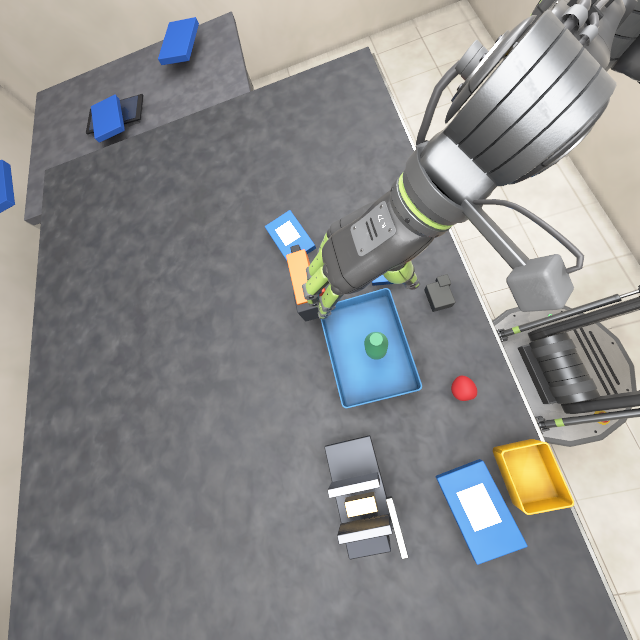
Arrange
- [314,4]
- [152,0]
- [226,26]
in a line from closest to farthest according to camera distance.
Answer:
[226,26] < [152,0] < [314,4]

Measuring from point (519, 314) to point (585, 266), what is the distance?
0.575 metres

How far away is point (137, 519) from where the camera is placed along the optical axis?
0.631 metres

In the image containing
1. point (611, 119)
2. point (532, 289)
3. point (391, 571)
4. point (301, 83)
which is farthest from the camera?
point (611, 119)

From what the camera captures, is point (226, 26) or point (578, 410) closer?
point (578, 410)

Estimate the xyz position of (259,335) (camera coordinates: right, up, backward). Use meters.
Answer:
(-0.145, -0.037, -0.694)

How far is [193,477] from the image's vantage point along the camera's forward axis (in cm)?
63.3

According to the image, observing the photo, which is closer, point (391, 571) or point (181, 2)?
point (391, 571)

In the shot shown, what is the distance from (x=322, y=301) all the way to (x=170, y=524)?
0.631m

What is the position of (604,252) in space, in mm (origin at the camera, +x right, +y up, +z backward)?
(1333, 316, -1354)

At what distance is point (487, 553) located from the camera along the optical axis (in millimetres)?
490

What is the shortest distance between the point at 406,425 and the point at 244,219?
65.6 cm

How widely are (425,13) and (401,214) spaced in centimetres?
273.2

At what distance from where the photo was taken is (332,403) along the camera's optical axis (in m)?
0.621

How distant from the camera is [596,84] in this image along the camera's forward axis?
0.465 ft

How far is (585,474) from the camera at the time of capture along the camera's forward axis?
3.763 feet

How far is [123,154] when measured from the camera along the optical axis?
955 millimetres

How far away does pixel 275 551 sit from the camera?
56.6 centimetres

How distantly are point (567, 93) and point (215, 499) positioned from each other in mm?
762

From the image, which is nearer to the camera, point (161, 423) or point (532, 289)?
point (532, 289)

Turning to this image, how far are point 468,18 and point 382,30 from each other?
0.550 metres

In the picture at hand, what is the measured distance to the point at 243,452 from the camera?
628 millimetres

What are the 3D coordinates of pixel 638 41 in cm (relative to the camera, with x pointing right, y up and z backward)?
(33.3, 29.1, -30.2)
